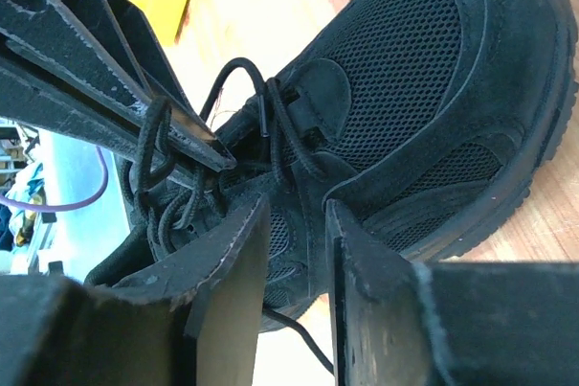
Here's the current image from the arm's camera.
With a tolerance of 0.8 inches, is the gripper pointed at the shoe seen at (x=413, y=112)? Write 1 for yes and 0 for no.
0

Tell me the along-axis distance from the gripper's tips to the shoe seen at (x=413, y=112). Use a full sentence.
In the pointing direction, the distance still to close between the jaws and the shoe seen at (x=413, y=112) is 0.011 metres.

